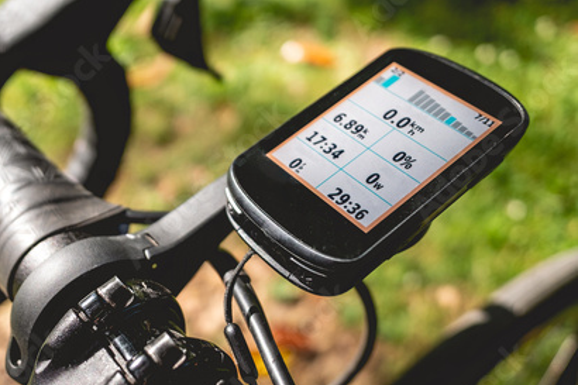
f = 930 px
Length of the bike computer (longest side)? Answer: 9.1 cm
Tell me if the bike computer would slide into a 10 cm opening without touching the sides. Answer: yep
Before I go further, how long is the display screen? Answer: 6.2 cm
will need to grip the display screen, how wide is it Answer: 3.9 cm
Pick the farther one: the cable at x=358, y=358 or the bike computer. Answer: the cable
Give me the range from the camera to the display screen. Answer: 29.4 cm
